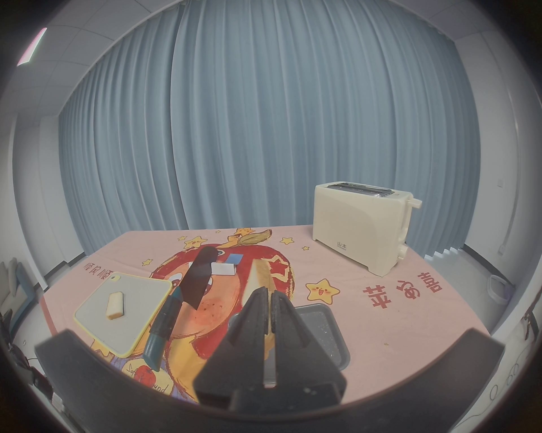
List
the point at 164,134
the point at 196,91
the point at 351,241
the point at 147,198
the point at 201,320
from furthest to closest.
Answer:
the point at 147,198 > the point at 164,134 > the point at 196,91 > the point at 351,241 > the point at 201,320

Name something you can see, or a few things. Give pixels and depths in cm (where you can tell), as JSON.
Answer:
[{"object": "plate", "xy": [334, 339], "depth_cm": 15.4}, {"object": "slice", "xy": [258, 279]}, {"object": "toaster", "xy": [362, 225], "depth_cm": 26.0}]

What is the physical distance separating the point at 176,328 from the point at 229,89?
1128 millimetres

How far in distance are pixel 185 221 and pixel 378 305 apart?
4.049 feet

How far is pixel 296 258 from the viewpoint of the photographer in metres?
0.34

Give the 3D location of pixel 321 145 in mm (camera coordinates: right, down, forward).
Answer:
(307, -434, 812)

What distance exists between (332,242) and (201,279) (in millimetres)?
305

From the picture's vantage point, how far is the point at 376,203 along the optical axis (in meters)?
0.23

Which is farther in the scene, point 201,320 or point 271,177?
point 271,177

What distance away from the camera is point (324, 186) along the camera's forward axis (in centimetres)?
34.0

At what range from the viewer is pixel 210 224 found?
106.5 centimetres

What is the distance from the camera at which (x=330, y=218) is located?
0.33 m

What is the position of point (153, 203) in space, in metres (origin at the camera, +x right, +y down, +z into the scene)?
(-0.998, -0.117, 1.047)

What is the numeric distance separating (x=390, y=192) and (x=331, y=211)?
0.448 feet

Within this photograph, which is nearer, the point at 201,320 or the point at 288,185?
the point at 201,320

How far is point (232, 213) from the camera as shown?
3.403 ft

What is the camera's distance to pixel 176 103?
0.74 m

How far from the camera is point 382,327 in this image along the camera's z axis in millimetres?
150
